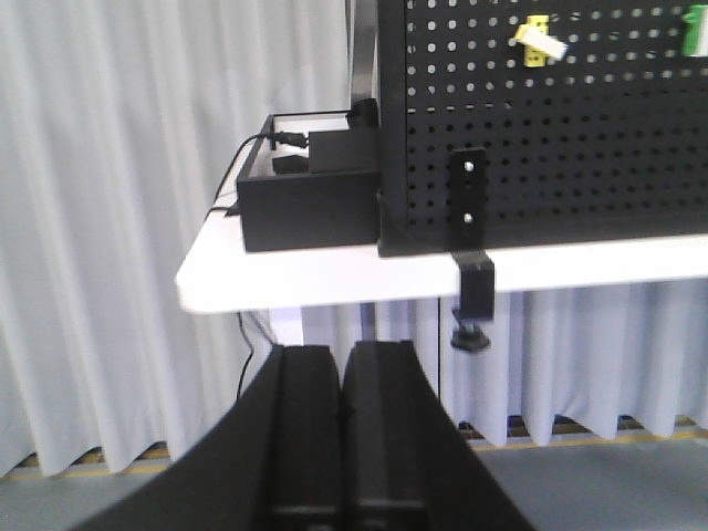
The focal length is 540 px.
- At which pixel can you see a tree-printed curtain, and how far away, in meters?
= no tree-printed curtain in this image
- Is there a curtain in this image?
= yes
